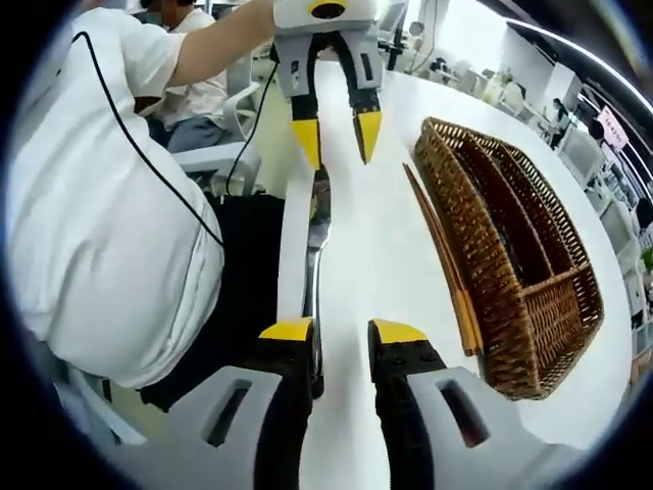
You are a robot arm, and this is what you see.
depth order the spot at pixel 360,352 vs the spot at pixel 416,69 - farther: the spot at pixel 416,69
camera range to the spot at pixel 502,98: 2096mm
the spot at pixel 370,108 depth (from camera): 157mm
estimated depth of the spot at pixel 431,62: 2762mm
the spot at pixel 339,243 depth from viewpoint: 180mm
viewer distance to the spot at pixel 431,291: 166mm
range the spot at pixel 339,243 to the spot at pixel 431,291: 88mm
